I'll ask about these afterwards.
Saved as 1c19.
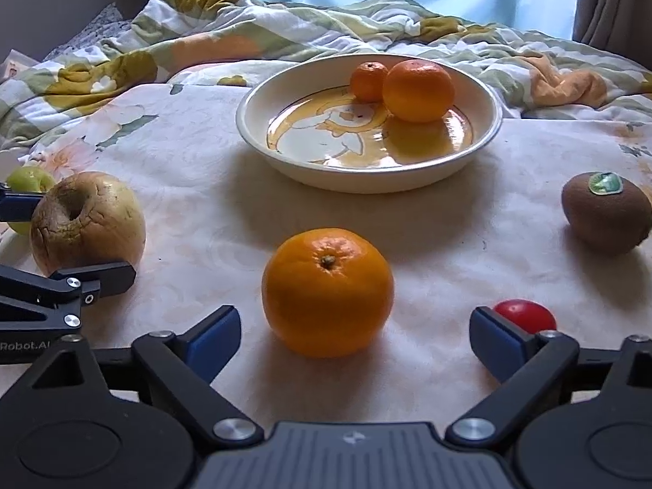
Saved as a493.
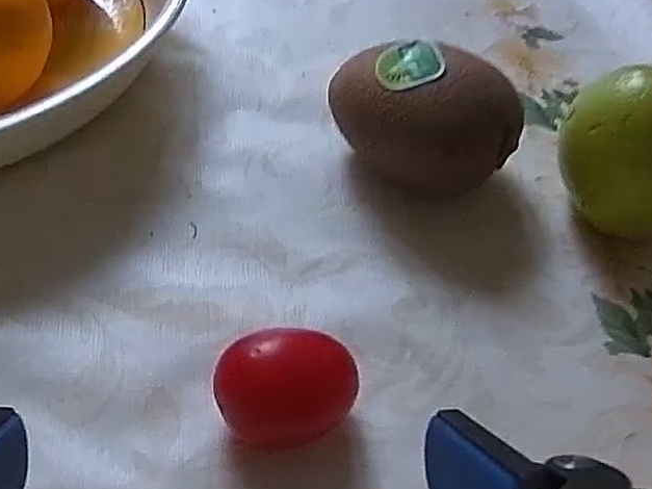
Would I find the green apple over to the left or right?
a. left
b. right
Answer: b. right
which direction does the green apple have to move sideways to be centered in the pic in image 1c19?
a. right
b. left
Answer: a. right
